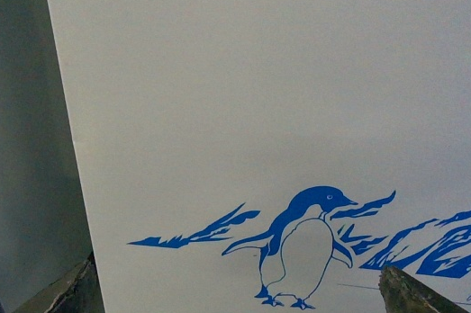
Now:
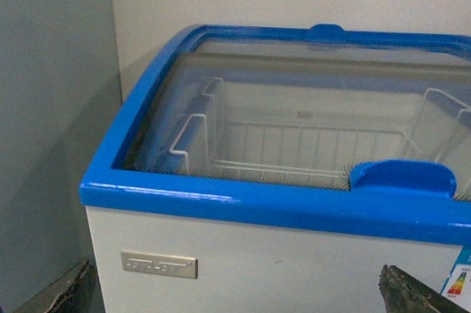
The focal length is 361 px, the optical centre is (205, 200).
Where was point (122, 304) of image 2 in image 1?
out of view
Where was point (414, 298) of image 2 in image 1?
on the gripper
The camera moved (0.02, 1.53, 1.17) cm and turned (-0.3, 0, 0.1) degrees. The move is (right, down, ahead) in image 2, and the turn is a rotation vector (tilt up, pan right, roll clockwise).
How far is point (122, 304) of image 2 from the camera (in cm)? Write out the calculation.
Same point in image 1: out of view, so can't triangulate
Depth ≈ 36.1 cm
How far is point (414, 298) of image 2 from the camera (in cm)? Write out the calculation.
Same point in image 1: it moves with the camera, so can't triangulate
Depth ≈ 8.5 cm
